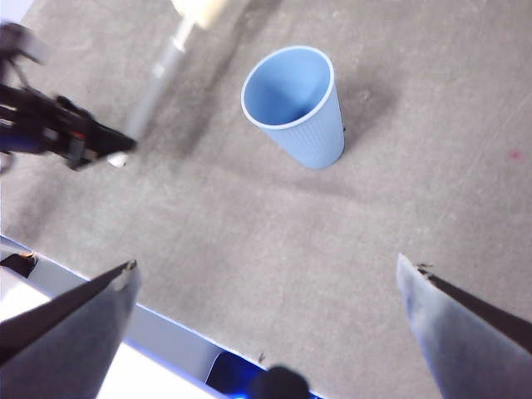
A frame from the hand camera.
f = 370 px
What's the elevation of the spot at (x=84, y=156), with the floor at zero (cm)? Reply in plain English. Its height is 10.3 cm.
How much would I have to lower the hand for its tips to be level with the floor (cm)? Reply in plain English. The tips are 22.5 cm up.
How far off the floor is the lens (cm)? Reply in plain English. The camera is at 35.0 cm.
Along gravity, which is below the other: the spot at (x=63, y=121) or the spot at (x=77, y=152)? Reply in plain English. The spot at (x=77, y=152) is lower.
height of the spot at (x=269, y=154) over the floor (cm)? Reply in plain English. It's 0.0 cm up.
